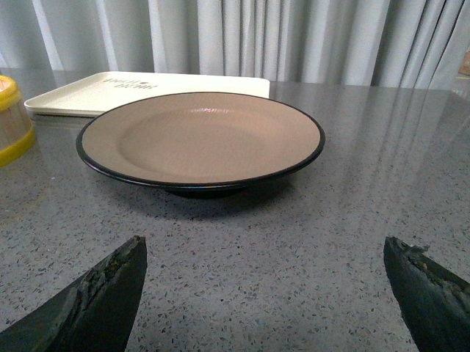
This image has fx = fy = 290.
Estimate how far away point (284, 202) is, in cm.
25.4
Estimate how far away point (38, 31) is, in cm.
72.0
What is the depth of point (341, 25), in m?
0.626
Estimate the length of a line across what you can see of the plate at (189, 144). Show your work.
Actual span ≈ 20.0 cm
Edge pixels: (76, 144), (323, 144)
Span in pixels = 323 - 76 = 247 px
